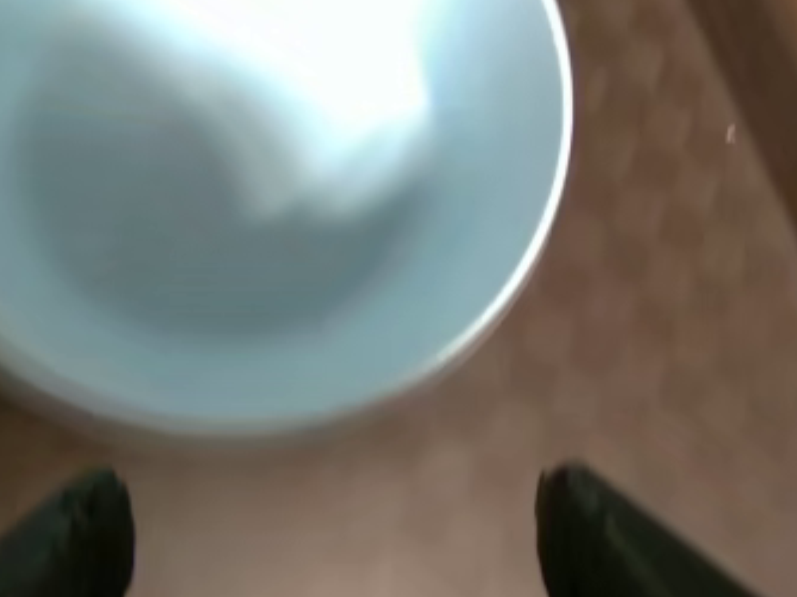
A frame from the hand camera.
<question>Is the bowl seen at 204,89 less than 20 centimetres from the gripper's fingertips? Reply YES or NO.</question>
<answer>YES</answer>
